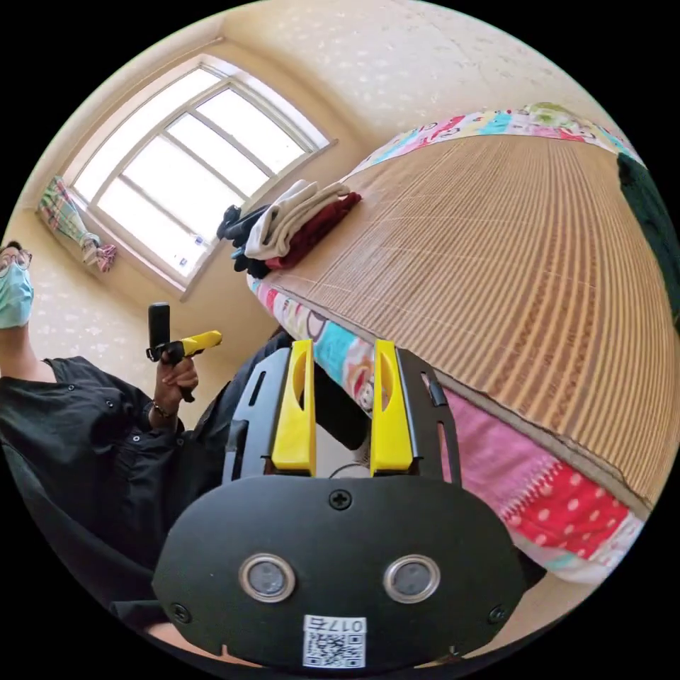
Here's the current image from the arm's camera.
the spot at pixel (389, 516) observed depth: 4.0 centimeters
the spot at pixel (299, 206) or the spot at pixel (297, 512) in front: the spot at pixel (297, 512)
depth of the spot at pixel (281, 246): 50.0 centimeters
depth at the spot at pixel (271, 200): 130.8 centimeters
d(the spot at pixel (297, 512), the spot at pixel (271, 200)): 185.3 centimeters
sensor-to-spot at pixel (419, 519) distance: 3.8 centimeters
